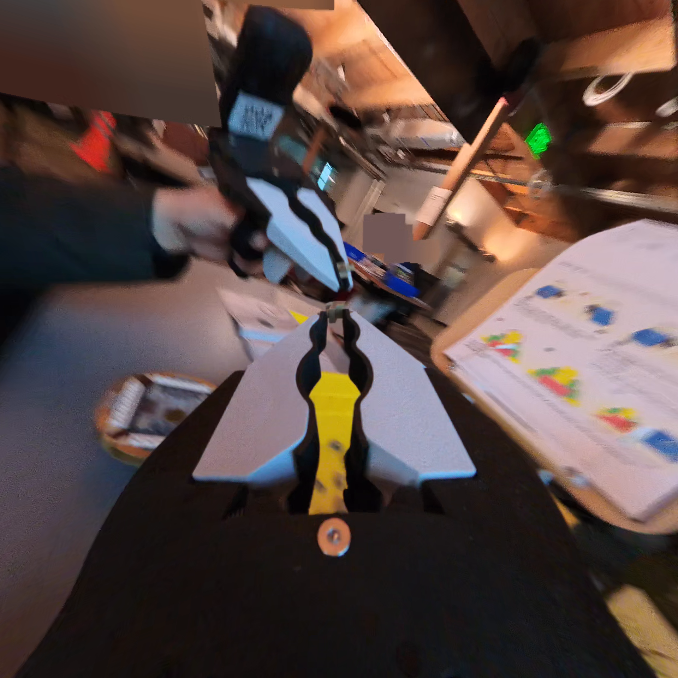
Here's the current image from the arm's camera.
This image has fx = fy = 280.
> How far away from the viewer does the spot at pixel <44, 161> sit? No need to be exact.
From the viewpoint of this photo, the spot at pixel <44, 161> is 2.9 m away.
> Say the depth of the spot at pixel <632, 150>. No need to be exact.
The camera is separated from the spot at pixel <632, 150> by 3.2 m.
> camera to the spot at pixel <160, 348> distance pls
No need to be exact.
From the lens, the spot at pixel <160, 348> is about 0.4 m away.
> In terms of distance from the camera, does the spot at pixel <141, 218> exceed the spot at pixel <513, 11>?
nope
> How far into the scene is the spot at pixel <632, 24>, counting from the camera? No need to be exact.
From the viewpoint of this photo, the spot at pixel <632, 24> is 2.3 m away.
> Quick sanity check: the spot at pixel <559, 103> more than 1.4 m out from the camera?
yep
